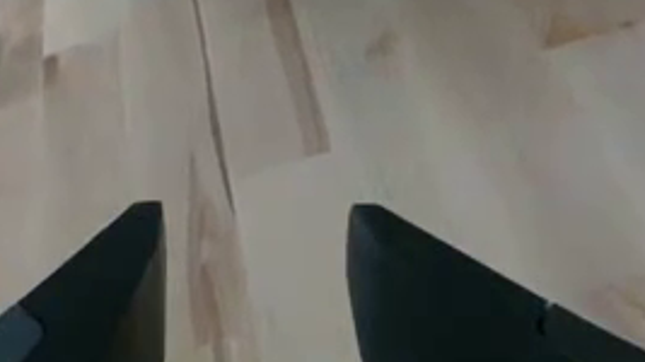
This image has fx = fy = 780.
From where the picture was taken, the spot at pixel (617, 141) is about 28.7 centimeters away.
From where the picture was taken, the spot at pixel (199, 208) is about 31.7 centimeters away.
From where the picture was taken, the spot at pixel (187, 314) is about 29.6 centimeters away.
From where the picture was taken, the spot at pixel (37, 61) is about 38.7 centimeters away.
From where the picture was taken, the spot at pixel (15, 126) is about 36.8 centimeters away.
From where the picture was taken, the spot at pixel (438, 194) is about 29.4 centimeters away.
